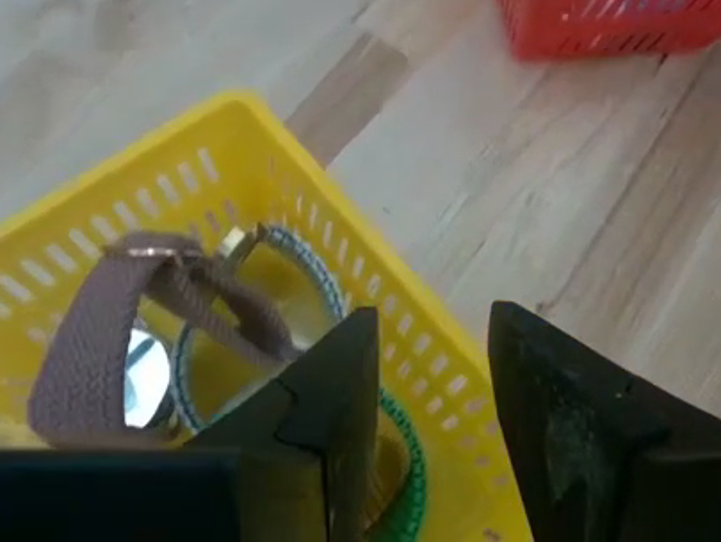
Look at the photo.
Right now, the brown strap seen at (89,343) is 77 mm from the gripper tips.
